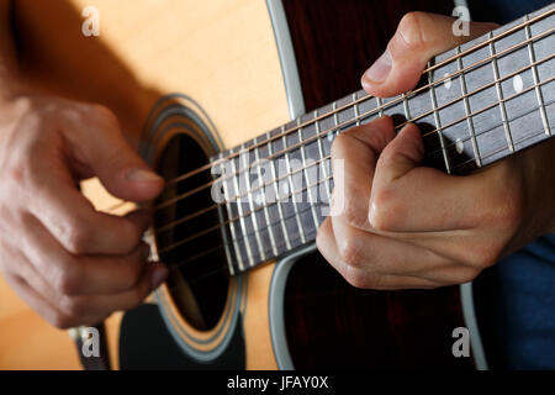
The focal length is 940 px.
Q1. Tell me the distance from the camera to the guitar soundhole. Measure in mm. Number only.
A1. 473

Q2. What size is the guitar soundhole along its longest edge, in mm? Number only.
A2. 100

